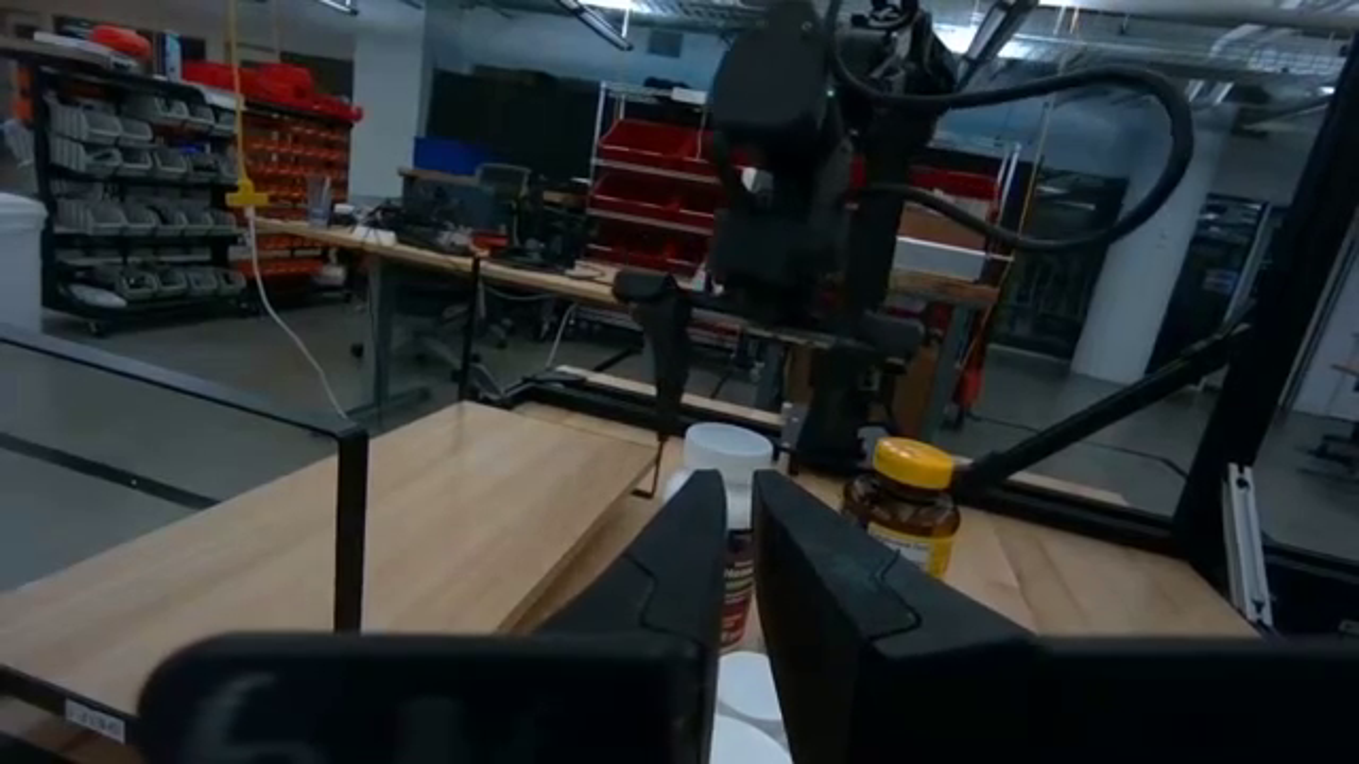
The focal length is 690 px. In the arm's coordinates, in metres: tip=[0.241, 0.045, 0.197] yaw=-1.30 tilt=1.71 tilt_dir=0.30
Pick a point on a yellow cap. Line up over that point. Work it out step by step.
Yellow cap: at (914, 461)
Where the gripper would land: below the picture
Offset right in the picture ~ 0.138 m
Offset up in the picture ~ 0.290 m
Picture right, in the arm's axes = (cos(yaw), sin(yaw)) = (cos(-1.30), sin(-1.30)) = (0.267, -0.964)
Picture up, in the arm's axes = (-sin(yaw), cos(yaw)) = (0.964, 0.267)
Move = offset right * picture right + offset up * picture up = 0.138 * (0.267, -0.964) + 0.290 * (0.964, 0.267) = (0.316, -0.056) m
Target = tip + move = (0.241, 0.045) + (0.316, -0.056) = (0.557, -0.011) m
Distance to move = sqrt(0.316**2 + (-0.056)**2) = 0.321 m
Lined up before moving (within 0.02 m)? 0.321 >= 0.02, so no
